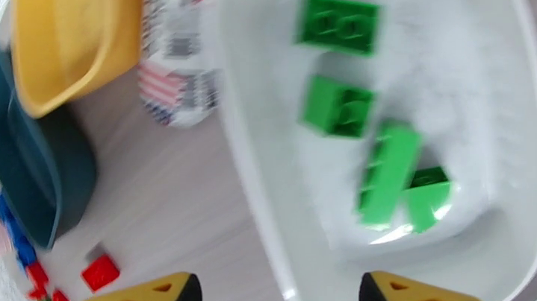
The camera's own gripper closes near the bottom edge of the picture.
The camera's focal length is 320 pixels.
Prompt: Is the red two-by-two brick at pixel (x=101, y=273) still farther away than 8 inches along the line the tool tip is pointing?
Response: no

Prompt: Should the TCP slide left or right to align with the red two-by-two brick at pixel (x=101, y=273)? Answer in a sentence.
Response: To center on the red two-by-two brick at pixel (x=101, y=273), the arm must translate left.

